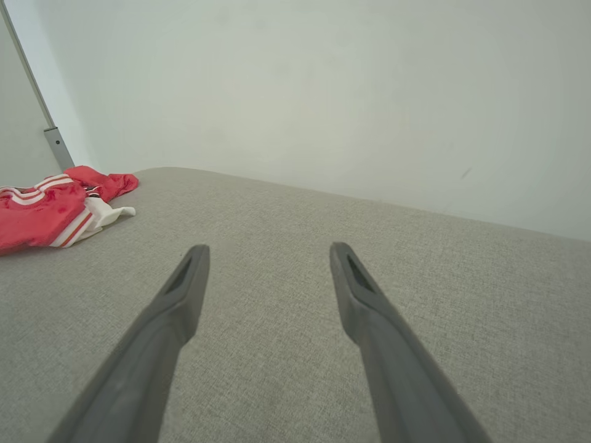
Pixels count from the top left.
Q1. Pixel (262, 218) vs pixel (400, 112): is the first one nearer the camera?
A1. Yes

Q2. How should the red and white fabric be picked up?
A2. Pinch a raised fold gently.

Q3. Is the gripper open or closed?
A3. The gripper is open.

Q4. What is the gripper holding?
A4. The gripper isn't holding anything.

